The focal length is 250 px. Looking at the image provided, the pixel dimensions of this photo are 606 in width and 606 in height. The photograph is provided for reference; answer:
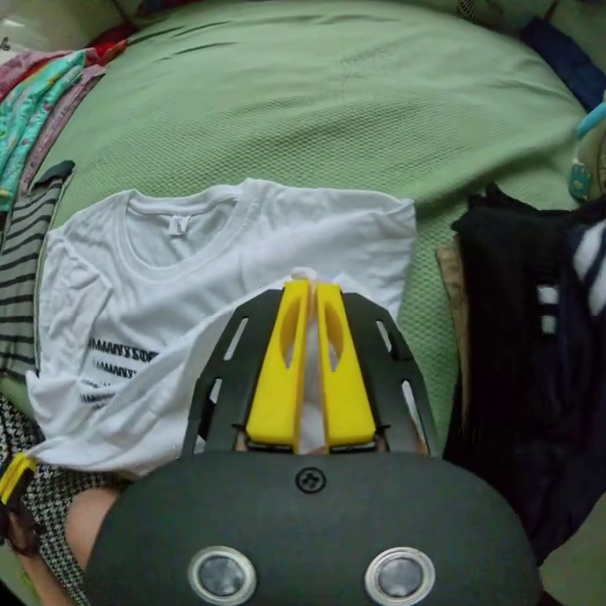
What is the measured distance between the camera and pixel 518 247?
14.1 centimetres

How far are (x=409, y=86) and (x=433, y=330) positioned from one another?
397mm

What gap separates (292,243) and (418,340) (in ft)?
0.522

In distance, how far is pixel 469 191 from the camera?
232 millimetres

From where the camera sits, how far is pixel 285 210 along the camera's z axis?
0.259 metres

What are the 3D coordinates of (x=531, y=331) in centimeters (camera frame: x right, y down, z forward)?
(15.6, 2.1, 12.4)

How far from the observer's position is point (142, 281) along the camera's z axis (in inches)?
10.25

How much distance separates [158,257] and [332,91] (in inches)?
13.82

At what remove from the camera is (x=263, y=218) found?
0.260 m

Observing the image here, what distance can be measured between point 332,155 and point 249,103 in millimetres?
179

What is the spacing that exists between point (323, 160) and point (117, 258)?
0.293 meters

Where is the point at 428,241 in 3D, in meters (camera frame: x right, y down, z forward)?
(0.135, -0.067, 0.240)

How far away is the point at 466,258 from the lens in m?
0.193

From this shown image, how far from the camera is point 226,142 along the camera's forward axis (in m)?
0.287

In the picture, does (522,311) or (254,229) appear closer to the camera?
(522,311)

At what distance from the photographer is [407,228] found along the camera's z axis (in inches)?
8.57

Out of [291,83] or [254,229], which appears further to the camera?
[291,83]

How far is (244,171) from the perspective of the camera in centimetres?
28.0

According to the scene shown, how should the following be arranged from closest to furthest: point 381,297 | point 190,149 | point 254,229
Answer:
point 381,297 < point 254,229 < point 190,149

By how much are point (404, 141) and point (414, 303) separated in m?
0.220

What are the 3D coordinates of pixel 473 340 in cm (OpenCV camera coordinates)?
(14.4, 3.3, 17.7)

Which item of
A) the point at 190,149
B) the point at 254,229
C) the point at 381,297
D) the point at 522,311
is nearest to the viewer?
the point at 522,311

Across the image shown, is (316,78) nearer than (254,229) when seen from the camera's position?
No
